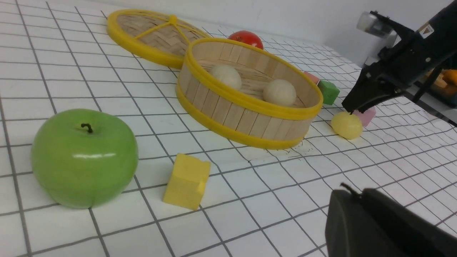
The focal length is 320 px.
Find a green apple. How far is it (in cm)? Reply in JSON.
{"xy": [84, 146], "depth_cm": 23.5}
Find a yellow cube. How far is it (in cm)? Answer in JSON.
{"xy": [184, 192], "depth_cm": 29.7}
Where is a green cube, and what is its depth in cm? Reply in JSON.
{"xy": [329, 89], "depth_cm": 63.4}
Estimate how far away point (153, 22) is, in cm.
58.5
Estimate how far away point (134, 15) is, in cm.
59.1
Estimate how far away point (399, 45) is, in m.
0.462
